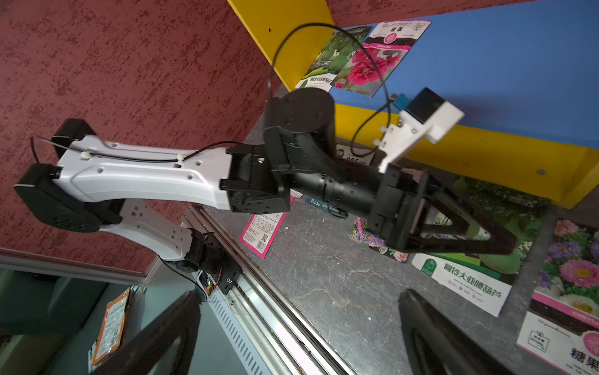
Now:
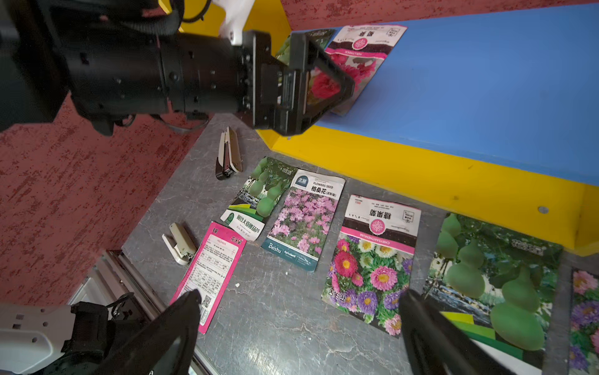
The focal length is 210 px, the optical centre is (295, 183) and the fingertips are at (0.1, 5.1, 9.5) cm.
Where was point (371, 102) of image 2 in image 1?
[396, 87]
